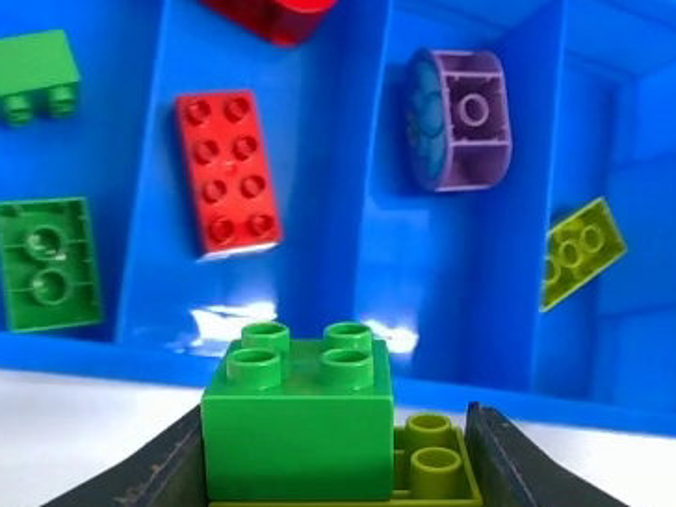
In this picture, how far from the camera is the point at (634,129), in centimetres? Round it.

38 cm

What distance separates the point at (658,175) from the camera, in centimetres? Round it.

36 cm

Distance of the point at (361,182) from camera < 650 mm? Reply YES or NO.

YES

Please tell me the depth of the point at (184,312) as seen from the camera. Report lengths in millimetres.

308 mm

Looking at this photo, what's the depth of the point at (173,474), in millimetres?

105 mm

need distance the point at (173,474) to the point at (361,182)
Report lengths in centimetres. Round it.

20 cm

